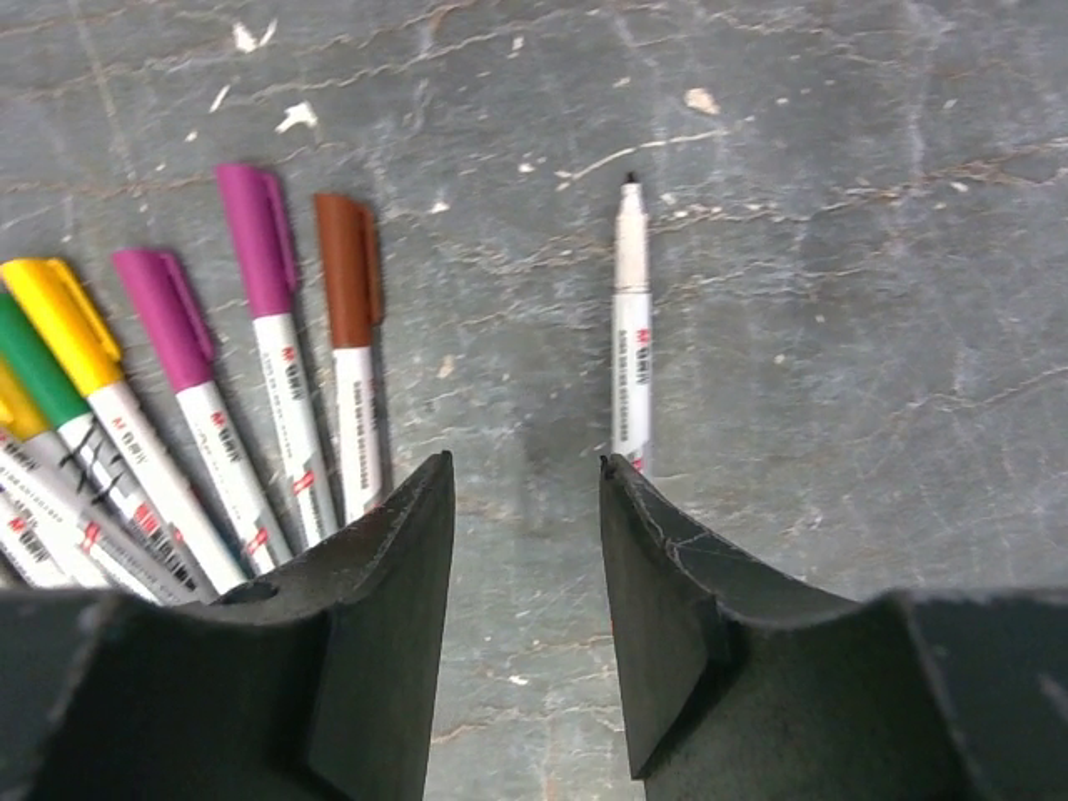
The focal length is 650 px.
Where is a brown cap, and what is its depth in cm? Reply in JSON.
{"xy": [346, 237], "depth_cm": 17.4}
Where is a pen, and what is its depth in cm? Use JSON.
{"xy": [251, 192], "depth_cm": 17.3}
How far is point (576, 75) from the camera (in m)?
0.176
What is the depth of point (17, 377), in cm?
18.3
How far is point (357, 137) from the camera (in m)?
0.180
